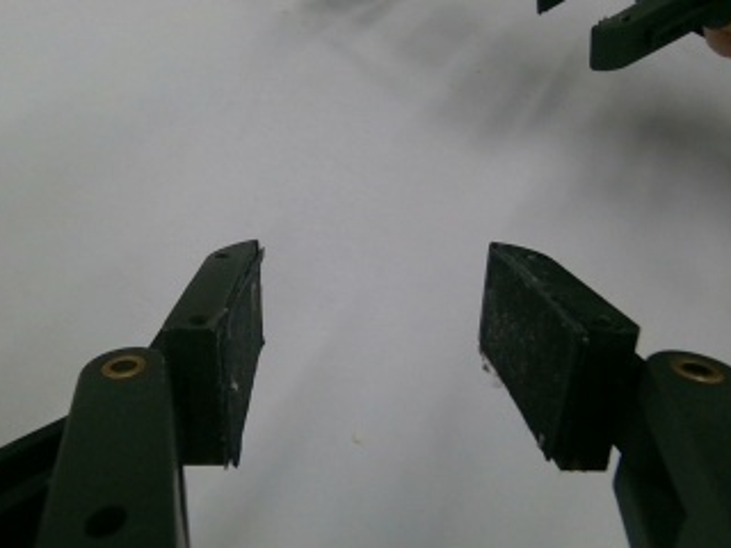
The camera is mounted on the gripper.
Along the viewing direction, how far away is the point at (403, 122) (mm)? Approx. 263 mm
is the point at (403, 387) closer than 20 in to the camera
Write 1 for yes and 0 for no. 1
